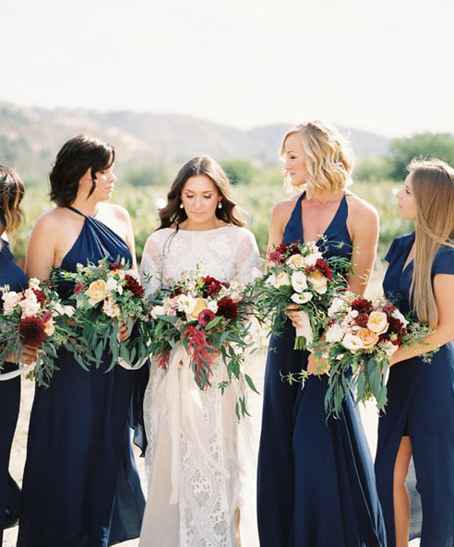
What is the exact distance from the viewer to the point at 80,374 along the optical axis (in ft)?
16.8

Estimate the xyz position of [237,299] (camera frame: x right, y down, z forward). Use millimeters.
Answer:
(60, 147, 4948)

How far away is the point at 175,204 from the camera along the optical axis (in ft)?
17.9

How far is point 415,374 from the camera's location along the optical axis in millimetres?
4934

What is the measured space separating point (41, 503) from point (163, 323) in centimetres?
137

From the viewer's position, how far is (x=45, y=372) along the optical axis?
5086 millimetres

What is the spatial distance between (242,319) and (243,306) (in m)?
0.08

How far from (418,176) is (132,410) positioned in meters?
2.27

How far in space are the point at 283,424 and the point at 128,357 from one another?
1013 millimetres

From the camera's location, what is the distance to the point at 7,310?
15.2ft

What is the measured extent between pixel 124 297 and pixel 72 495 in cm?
127

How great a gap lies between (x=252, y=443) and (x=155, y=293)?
114cm

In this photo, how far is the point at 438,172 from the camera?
4.80 meters

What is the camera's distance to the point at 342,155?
17.2 ft

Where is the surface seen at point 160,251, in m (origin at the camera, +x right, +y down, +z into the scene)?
(-0.42, -0.14, 5.44)

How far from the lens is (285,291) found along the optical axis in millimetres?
4752

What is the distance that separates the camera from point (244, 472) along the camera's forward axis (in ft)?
17.6

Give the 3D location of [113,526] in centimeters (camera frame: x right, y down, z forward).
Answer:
(-72, 162, 557)
